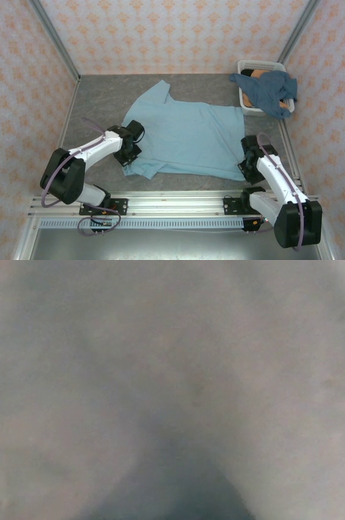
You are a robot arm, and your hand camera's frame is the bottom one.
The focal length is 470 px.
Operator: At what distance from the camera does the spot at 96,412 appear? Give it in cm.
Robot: 10.5 cm, roughly.
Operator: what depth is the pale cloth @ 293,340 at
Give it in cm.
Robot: Around 10.3 cm.
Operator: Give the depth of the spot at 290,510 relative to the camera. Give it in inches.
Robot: I'd say 4.5 in.
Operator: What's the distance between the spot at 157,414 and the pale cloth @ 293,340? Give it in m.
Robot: Looks like 0.033 m.
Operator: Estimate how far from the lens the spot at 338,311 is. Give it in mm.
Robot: Roughly 102 mm from the viewpoint.
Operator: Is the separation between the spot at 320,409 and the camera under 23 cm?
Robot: Yes.
